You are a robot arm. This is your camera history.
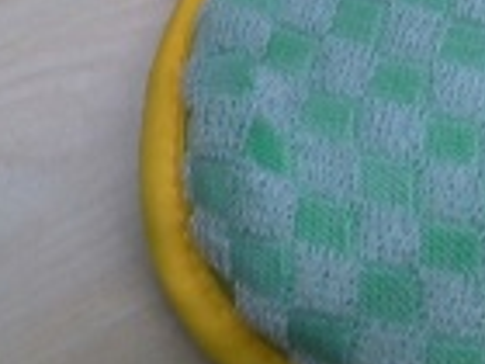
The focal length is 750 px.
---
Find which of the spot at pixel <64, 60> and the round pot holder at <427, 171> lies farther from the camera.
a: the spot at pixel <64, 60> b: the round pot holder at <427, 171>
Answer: a
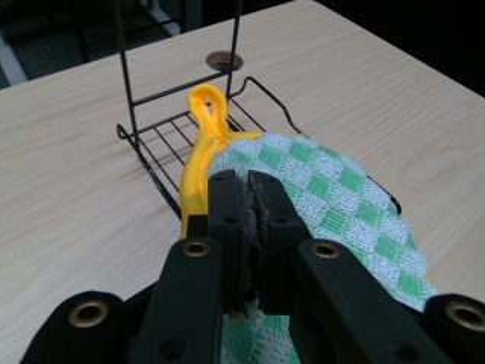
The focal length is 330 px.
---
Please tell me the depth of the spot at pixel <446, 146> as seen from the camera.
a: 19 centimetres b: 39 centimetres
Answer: b
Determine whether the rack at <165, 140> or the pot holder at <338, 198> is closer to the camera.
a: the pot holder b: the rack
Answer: a
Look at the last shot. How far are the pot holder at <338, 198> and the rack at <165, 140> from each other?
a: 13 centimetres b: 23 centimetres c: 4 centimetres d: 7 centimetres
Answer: b
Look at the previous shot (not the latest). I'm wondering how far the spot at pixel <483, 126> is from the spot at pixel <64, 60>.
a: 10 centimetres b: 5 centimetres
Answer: a
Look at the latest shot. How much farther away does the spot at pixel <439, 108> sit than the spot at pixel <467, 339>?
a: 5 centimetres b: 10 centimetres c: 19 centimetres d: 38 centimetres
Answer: d
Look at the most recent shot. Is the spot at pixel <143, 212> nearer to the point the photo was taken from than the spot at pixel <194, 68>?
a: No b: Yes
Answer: b
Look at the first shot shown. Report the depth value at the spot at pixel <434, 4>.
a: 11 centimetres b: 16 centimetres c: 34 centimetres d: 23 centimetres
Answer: b
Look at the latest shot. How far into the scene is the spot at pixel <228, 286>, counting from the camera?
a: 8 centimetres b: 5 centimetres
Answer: a
